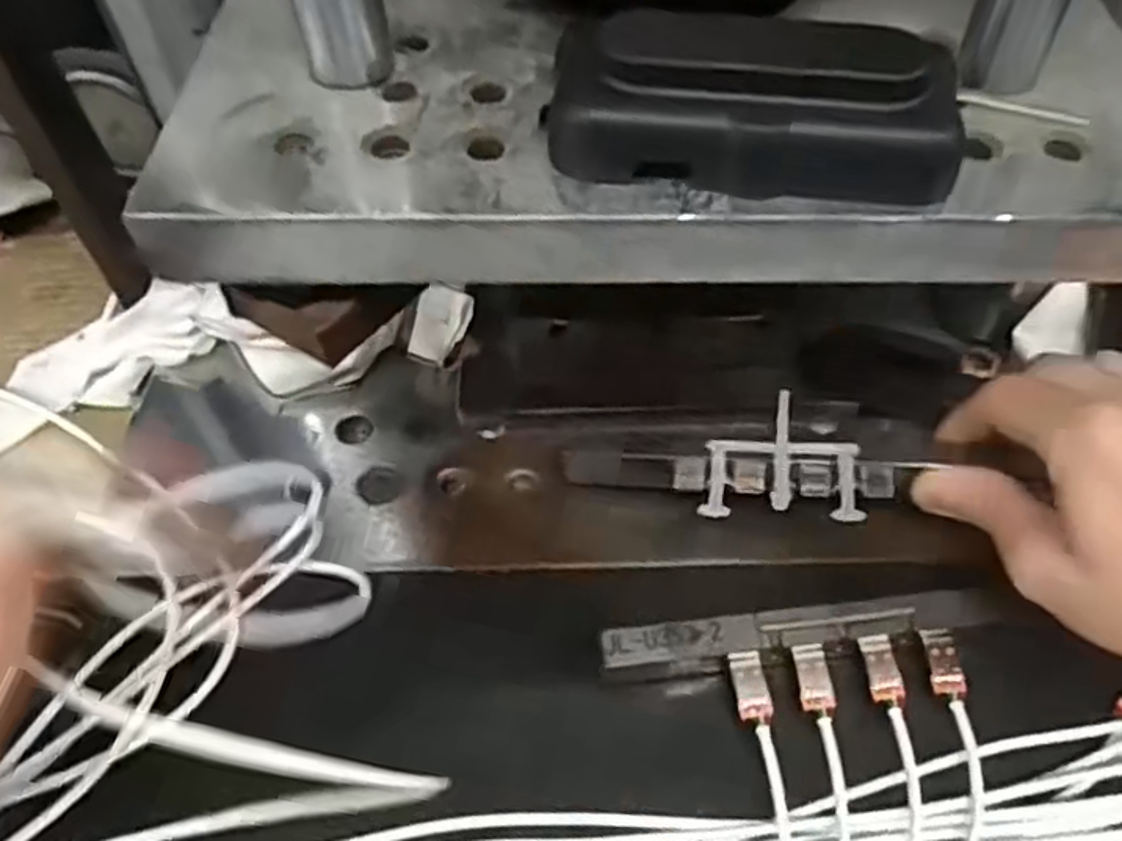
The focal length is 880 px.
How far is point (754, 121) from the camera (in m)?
0.211
